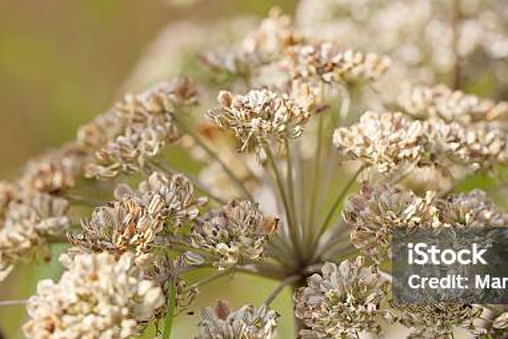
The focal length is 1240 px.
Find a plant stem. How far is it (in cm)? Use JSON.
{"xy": [284, 202], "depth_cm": 33.4}
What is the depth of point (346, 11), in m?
0.502
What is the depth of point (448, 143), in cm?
32.1
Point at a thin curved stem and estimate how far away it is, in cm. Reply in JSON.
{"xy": [336, 206], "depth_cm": 33.5}
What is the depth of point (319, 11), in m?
0.497
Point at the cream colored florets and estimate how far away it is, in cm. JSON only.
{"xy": [492, 23], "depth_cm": 48.2}
